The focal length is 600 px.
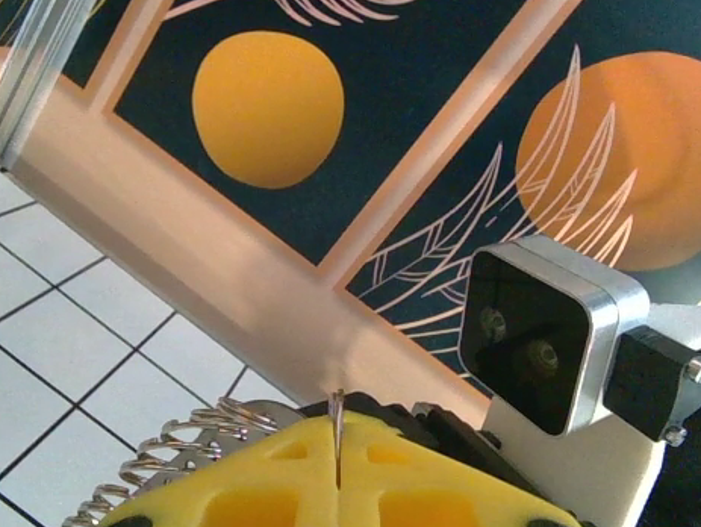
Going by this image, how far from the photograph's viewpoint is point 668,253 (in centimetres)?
65.2

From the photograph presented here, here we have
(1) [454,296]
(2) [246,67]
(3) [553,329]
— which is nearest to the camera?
(3) [553,329]

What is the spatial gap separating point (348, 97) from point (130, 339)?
0.341 meters

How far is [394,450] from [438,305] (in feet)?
2.103

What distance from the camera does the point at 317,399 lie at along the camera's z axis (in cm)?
77.5

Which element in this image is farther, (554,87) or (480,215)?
(480,215)

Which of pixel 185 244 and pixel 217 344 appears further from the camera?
pixel 185 244

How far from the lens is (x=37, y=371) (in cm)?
48.9

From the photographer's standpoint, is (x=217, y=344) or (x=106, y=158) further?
(x=106, y=158)

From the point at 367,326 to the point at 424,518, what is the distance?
66.8 centimetres

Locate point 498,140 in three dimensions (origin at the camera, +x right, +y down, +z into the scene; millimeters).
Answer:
(158, -132, 640)

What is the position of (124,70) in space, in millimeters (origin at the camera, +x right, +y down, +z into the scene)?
(-263, -225, 677)

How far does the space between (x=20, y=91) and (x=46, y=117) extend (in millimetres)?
42

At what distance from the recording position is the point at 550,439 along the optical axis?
0.183m

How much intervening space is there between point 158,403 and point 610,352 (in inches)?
18.78

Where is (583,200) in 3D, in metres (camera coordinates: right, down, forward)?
(0.249, -0.068, 0.647)

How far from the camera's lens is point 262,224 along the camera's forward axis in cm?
71.6

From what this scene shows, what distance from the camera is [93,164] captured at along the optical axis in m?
0.723

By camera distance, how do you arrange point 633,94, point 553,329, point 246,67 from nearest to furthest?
point 553,329 → point 633,94 → point 246,67

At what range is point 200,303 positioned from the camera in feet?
2.442

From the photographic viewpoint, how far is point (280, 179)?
69.3 centimetres

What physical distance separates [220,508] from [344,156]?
620mm

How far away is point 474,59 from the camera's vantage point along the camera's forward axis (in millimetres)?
615
